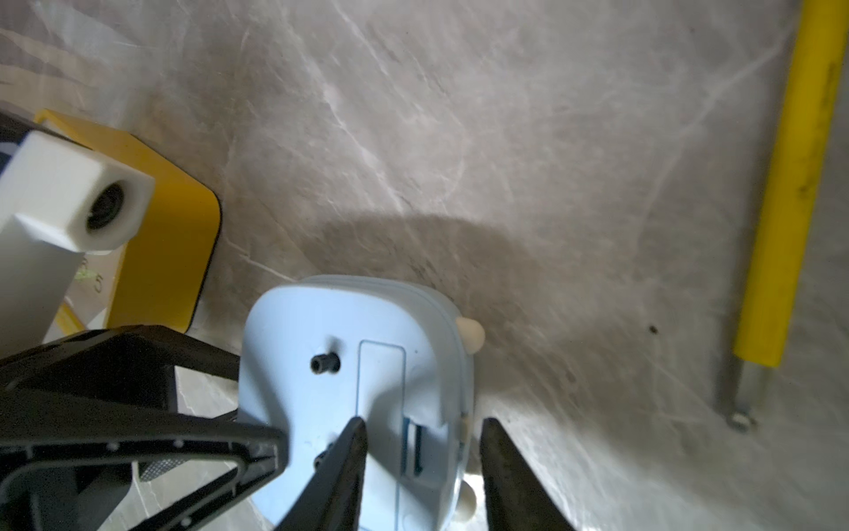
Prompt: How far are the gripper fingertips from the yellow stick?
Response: 11.0 cm.

